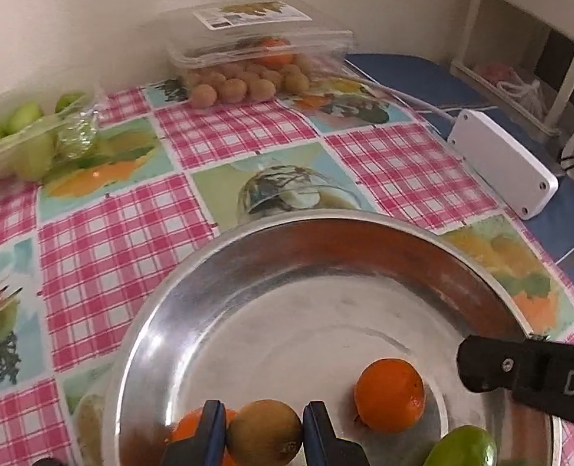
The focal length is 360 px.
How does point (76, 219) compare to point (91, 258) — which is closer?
point (91, 258)

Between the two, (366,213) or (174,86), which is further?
(174,86)

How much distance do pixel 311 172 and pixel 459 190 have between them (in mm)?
137

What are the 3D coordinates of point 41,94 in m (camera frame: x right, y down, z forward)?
(-0.261, -0.172, 0.317)

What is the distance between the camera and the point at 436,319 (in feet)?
0.690

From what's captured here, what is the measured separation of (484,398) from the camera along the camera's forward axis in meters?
0.177

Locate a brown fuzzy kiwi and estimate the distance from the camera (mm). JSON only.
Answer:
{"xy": [264, 435], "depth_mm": 102}

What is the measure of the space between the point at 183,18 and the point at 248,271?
0.297 meters

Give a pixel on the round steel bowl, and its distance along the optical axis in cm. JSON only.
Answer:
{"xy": [230, 278], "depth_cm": 20.0}

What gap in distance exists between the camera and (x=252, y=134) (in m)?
0.316

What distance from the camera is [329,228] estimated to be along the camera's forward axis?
0.217m

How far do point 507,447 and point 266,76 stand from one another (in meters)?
0.382

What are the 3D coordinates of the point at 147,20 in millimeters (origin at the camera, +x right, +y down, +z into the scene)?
(-150, -258, 350)

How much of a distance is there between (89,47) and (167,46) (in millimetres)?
121

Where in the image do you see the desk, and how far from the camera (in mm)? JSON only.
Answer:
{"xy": [77, 248], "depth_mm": 226}

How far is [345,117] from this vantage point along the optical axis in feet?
1.150

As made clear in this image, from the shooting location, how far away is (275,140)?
31.3cm

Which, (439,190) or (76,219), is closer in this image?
(76,219)

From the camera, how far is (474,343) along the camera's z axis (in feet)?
0.477

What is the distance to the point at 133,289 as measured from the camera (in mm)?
210
